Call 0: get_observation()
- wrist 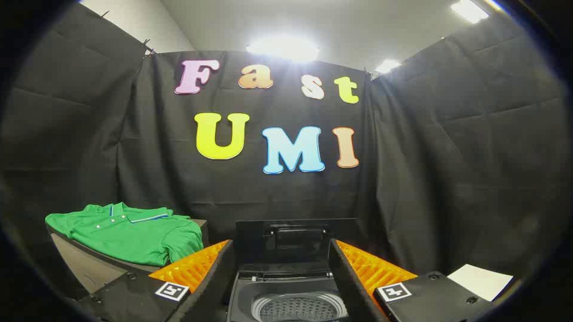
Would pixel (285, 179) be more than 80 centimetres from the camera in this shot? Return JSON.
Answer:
{"value": true}
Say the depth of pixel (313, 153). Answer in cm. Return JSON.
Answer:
{"value_cm": 118.2}
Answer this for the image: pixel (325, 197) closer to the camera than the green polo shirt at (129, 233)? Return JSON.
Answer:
{"value": false}
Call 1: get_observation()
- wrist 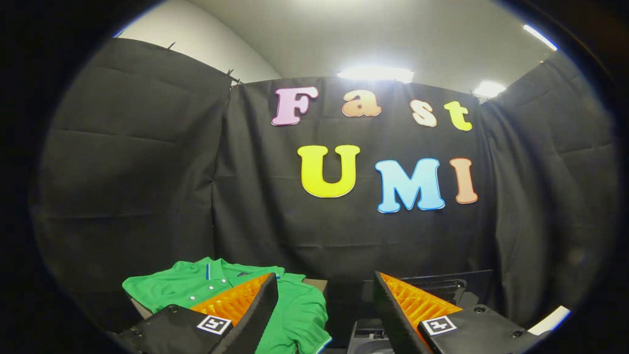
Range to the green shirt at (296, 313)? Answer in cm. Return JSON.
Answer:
{"value_cm": 25.2}
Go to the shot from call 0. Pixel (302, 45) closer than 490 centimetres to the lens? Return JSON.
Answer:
{"value": true}
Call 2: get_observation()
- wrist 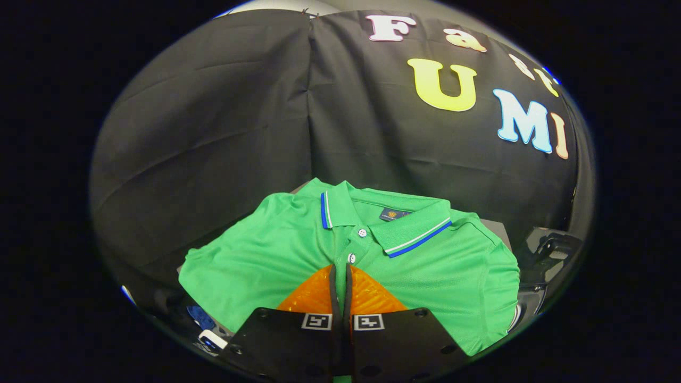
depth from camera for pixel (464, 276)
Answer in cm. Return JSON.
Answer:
{"value_cm": 13.1}
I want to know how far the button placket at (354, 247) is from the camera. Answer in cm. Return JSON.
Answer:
{"value_cm": 18.5}
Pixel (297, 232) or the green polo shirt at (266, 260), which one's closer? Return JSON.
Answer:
{"value": "green polo shirt at (266, 260)"}
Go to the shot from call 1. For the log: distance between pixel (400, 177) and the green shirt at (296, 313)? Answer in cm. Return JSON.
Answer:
{"value_cm": 90.8}
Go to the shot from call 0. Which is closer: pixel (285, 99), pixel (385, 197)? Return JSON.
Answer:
{"value": "pixel (385, 197)"}
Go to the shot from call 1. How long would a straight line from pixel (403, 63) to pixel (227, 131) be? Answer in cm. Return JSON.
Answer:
{"value_cm": 261.8}
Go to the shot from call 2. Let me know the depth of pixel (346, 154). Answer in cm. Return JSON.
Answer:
{"value_cm": 79.9}
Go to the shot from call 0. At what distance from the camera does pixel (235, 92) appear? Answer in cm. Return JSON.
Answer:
{"value_cm": 118.9}
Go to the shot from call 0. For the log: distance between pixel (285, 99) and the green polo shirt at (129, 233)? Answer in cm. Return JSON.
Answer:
{"value_cm": 118.9}
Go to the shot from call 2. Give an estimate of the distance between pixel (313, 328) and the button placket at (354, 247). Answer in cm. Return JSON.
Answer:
{"value_cm": 13.3}
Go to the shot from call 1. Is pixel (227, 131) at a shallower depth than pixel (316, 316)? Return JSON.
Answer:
{"value": false}
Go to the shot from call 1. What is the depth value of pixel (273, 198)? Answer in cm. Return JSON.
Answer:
{"value_cm": 102.2}
